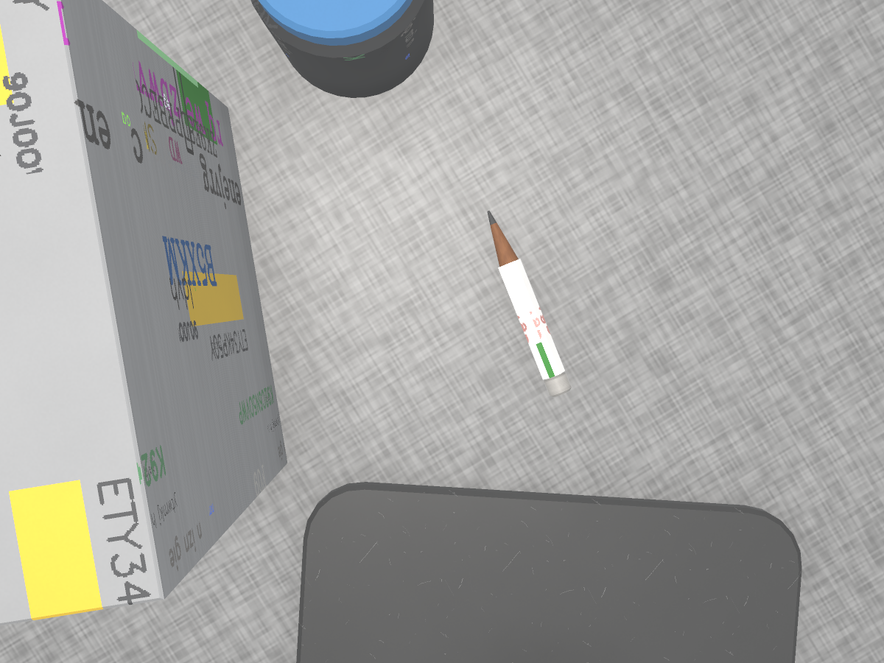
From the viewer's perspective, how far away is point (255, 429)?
0.417 metres

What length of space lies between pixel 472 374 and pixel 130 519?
23.2cm

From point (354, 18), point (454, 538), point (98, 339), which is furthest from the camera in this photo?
point (454, 538)

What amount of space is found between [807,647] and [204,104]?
1.151ft

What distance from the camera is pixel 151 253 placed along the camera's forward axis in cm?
30.6

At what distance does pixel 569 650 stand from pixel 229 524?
19.2 centimetres

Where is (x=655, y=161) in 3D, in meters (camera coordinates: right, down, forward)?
(0.094, -0.075, 0.473)

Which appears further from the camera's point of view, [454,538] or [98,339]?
[454,538]

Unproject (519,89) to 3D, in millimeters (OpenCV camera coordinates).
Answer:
(34, -107, 471)

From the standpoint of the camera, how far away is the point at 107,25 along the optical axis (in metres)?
0.299

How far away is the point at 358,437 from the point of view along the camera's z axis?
477 mm

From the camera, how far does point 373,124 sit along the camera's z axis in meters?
0.472

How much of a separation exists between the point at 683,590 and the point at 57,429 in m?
0.302

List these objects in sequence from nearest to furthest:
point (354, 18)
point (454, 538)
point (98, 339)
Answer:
point (98, 339) < point (354, 18) < point (454, 538)

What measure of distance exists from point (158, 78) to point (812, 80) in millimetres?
285

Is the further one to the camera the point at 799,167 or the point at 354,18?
the point at 799,167

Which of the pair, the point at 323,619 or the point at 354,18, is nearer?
the point at 354,18

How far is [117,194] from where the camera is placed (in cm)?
28.2

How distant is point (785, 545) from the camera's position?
46.9cm

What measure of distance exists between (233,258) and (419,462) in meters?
0.125

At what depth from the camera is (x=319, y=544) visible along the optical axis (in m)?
0.469

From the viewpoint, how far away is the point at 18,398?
26.3 cm

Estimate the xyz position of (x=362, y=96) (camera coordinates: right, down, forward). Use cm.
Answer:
(-3.4, -10.2, 46.2)
